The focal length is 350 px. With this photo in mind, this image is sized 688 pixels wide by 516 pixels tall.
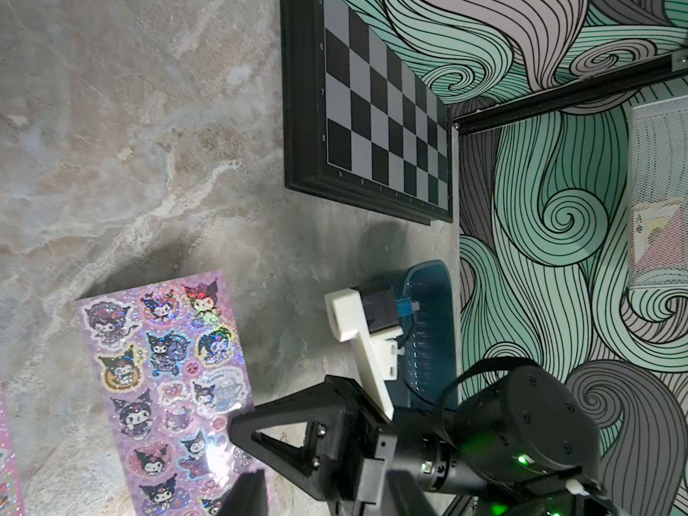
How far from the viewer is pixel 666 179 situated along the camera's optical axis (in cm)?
58.5

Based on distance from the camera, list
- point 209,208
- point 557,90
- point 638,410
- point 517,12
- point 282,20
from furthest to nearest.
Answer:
point 557,90 > point 638,410 > point 517,12 > point 282,20 > point 209,208

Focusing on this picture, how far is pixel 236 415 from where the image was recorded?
232 millimetres

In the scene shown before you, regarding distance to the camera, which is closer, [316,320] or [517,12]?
[316,320]

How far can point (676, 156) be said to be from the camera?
582mm

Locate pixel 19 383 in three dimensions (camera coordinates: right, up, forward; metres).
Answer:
(-0.176, -0.064, 0.178)

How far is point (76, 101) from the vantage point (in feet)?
0.696

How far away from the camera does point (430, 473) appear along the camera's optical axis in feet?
0.813

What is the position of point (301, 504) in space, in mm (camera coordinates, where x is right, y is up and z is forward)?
(-44, -235, 341)

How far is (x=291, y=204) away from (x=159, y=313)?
0.180 meters

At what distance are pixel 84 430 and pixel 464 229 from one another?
2.545ft

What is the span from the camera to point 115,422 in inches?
7.50

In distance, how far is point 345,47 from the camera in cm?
37.7

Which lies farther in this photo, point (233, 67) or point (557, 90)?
point (557, 90)

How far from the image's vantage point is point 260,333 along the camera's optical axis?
1.028 ft

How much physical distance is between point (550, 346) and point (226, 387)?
2.311 ft

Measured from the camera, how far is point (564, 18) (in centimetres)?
54.9

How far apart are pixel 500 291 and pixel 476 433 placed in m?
0.596

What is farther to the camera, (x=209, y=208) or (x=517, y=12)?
(x=517, y=12)

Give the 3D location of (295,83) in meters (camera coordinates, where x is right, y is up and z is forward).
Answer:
(-0.049, 0.157, 0.353)

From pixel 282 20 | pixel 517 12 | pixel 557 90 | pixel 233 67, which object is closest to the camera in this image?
pixel 233 67

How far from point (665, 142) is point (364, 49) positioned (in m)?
0.509

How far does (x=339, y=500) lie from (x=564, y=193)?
28.00 inches
